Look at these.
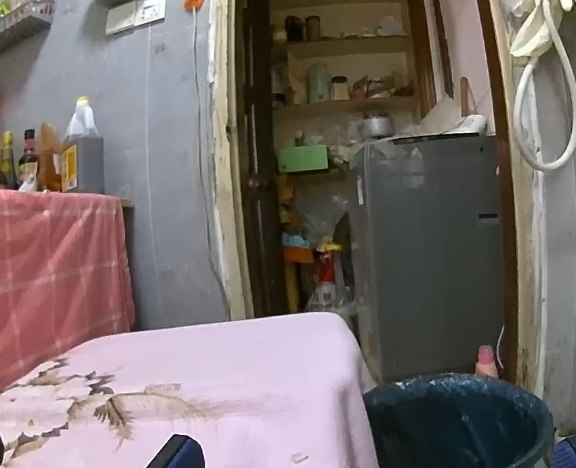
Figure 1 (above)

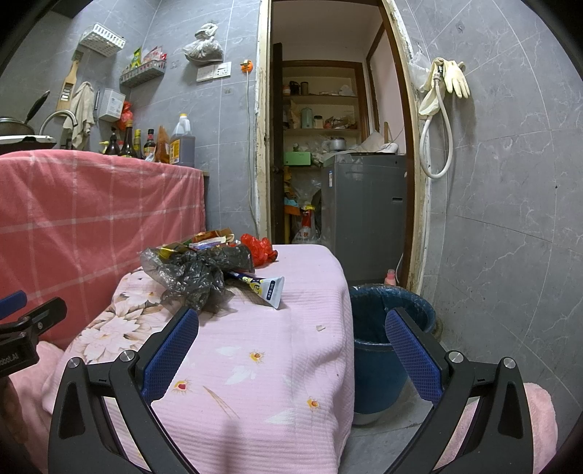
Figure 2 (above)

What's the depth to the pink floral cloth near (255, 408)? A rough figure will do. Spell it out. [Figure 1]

Thirty-two centimetres.

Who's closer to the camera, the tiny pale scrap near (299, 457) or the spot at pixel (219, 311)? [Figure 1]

The tiny pale scrap near (299, 457).

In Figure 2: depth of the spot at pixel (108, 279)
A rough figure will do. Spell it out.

Thirty-five centimetres.

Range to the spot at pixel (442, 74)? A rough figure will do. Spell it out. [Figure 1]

One hundred ninety-three centimetres.

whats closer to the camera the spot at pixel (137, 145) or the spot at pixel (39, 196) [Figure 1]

The spot at pixel (39, 196).

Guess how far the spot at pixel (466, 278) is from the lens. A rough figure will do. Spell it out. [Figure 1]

One hundred twenty-five centimetres.

